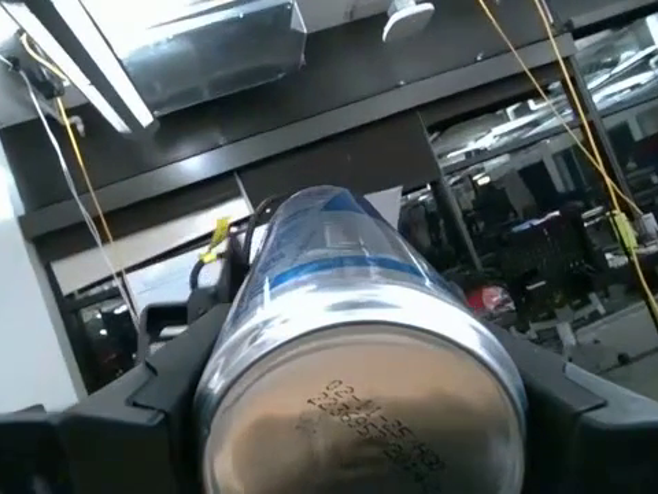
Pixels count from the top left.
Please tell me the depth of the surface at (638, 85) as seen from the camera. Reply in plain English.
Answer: It's about 4.05 m away.
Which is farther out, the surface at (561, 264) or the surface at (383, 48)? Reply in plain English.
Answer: the surface at (383, 48)
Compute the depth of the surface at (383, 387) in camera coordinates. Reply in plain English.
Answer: It's 0.06 m away.
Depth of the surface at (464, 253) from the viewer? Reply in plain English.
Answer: It's 3.59 m away.
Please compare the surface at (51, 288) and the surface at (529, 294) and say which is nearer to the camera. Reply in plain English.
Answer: It looks like the surface at (529, 294) is nearer.
